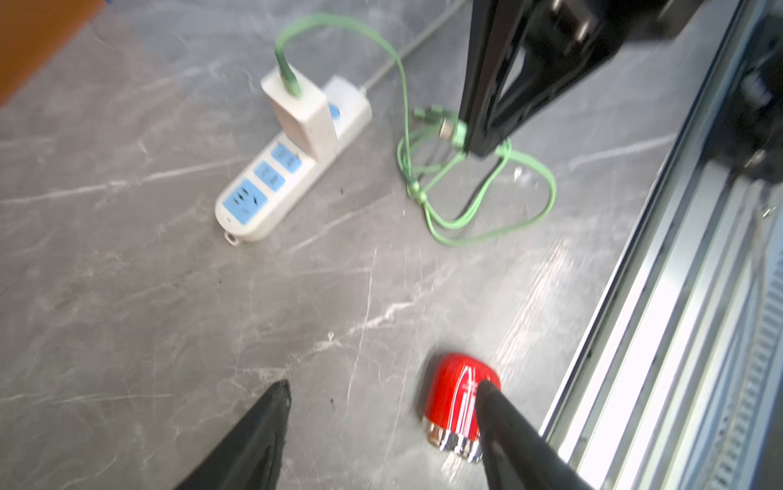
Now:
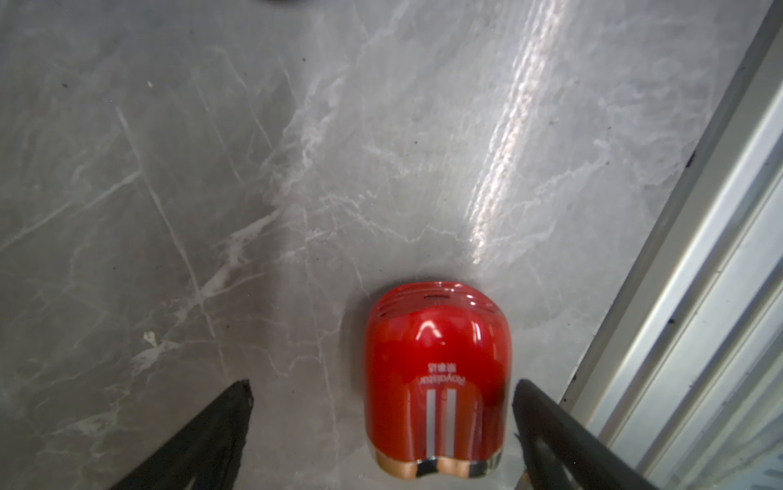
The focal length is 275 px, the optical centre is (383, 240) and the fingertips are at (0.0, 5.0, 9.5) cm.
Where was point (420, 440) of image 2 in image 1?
[455, 419]
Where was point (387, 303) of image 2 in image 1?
[449, 357]
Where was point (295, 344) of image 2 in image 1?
[394, 367]
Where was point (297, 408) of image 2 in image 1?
[378, 408]
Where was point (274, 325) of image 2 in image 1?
[389, 352]
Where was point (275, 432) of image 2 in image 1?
[359, 420]
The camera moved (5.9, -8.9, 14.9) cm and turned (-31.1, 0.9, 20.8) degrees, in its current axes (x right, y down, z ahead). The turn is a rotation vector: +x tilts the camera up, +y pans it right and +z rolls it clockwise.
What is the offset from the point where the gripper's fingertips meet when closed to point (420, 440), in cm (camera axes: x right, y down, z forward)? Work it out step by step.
Match in image 1: (455, 419)
Lens distortion: small
Corrected for the turn = (455, 419) rotated by (31.1, -0.9, -20.8) degrees = (466, 222)
Parallax in y = 222 − 440 = -218 px
Pixels from centre = 222 − 240 = -18 px
Depth = (focal length × move down − pixels from centre × move ahead) ÷ parallax = (275 × (-8.9) − (-18) × 14.9) ÷ (-218) = (-2447.5 − (-268.2)) ÷ (-218) = -2179.3 ÷ (-218) = 10.0 cm
Right of the camera ≈ 1.4 cm
Down from the camera ≈ 6.8 cm
From the fingertips = (right, down, depth) − fingertips = (1.4, 6.8, 10.0) − (0.0, 5.0, 9.5) = (1.4, 1.8, 0.5) cm
Between the fingers? no
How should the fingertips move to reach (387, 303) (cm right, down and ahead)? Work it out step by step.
Match in image 1: (449, 357)
Lens distortion: small, but non-square pixels can throw off triangulation
Estimated depth ≈ 10.3 cm
Right of the camera ≈ 0.1 cm
Down from the camera ≈ 2.2 cm
From the fingertips = (right, down, depth) − fingertips = (0.1, 2.2, 10.3) − (0.0, 5.0, 9.5) = (0.1, -2.8, 0.8) cm
Between the fingers? no
